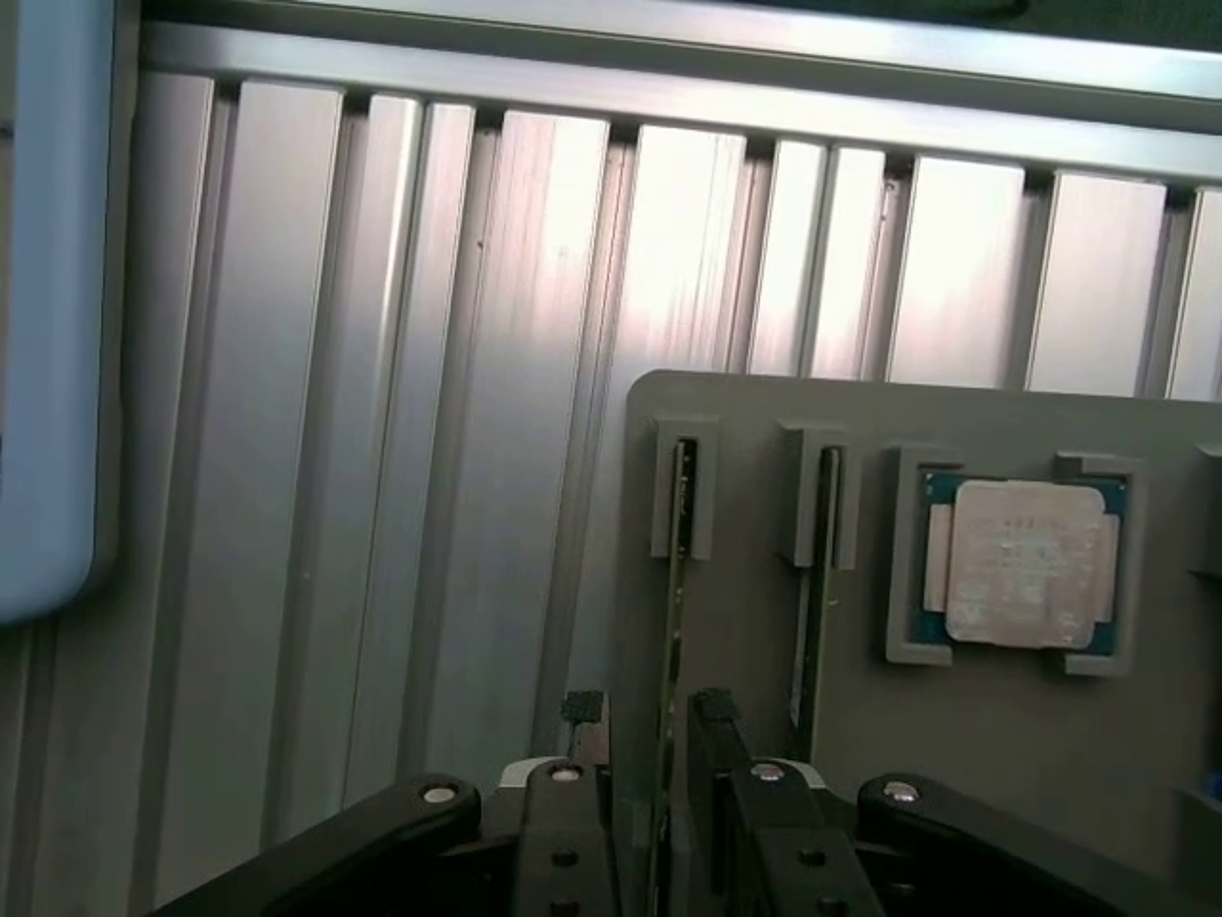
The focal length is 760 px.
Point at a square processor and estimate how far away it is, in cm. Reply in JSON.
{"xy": [1020, 558], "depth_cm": 19.4}
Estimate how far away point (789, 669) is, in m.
0.210
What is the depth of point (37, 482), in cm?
19.3
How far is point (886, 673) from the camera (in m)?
0.208
